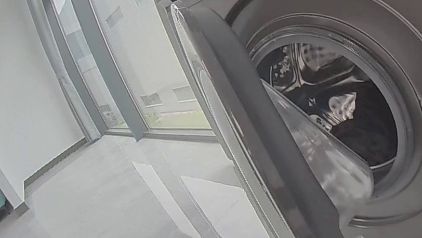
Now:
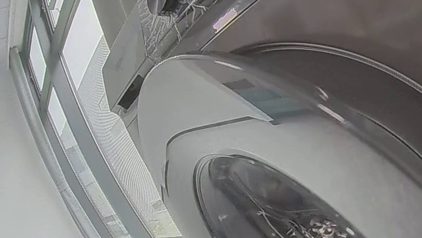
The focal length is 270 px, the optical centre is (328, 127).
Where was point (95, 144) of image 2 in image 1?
[101, 33]
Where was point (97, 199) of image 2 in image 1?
[95, 88]
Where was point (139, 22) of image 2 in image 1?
out of view
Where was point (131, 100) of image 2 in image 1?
out of view
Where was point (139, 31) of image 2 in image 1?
out of view
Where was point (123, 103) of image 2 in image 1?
out of view
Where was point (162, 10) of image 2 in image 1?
out of view
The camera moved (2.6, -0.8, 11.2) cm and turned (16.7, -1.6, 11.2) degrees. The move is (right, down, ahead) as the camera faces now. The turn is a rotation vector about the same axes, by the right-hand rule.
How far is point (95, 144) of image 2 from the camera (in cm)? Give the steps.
In image 1: (101, 33)
Lens distortion: too large to triangulate
Depth by eye ~ 193.4 cm
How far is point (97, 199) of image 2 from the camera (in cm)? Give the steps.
In image 1: (95, 88)
Lens distortion: too large to triangulate
Depth by eye ~ 257.4 cm
